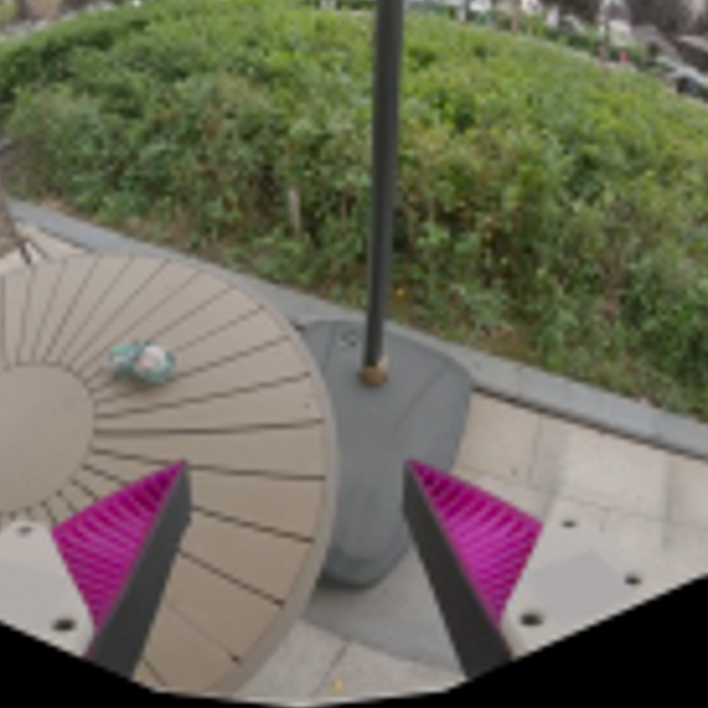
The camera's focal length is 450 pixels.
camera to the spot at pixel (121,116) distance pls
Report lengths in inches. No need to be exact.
82
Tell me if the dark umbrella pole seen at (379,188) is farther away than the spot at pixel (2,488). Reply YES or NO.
YES
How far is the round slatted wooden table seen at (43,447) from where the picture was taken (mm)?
446
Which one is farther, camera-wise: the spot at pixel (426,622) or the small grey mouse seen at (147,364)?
spot at pixel (426,622)
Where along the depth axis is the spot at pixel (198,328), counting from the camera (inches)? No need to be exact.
24
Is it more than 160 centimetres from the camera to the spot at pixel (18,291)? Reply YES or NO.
NO
